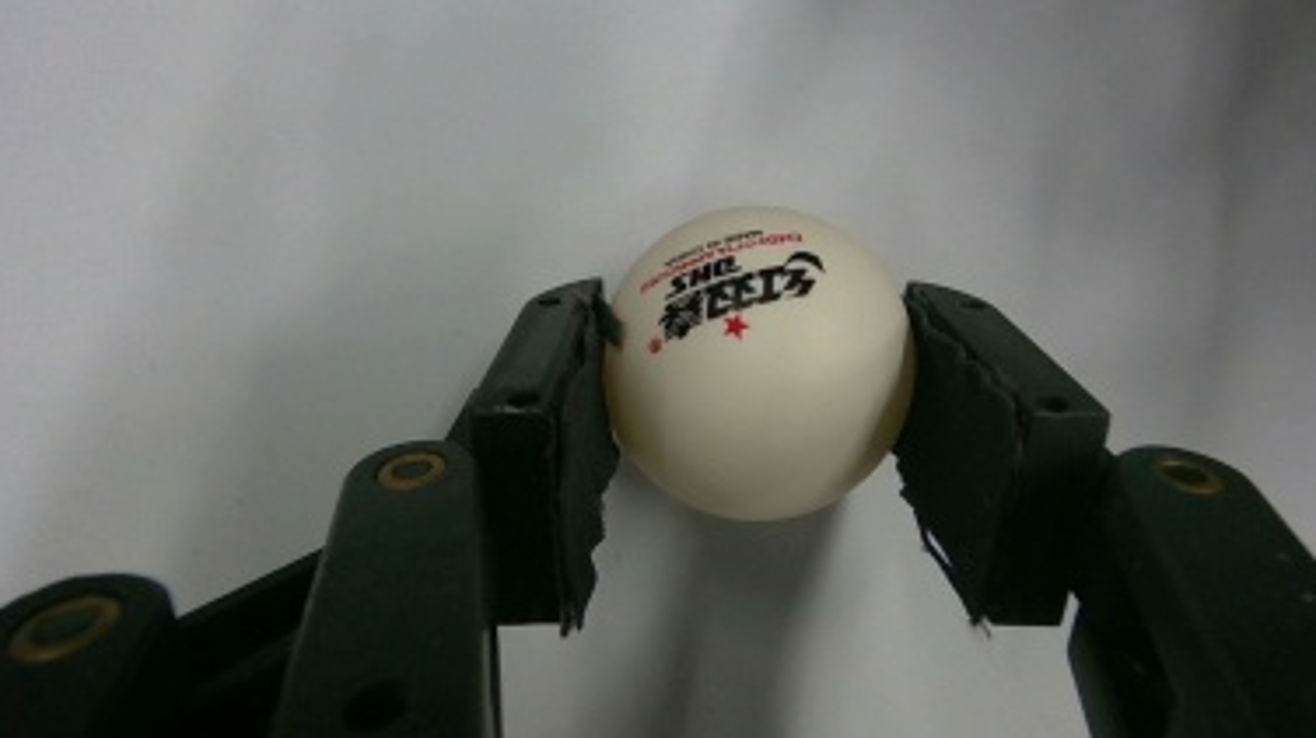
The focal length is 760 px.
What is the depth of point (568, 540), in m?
0.07
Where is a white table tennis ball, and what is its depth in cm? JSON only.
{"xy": [757, 362], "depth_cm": 7.1}
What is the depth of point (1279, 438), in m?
0.13
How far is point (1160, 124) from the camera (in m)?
0.14
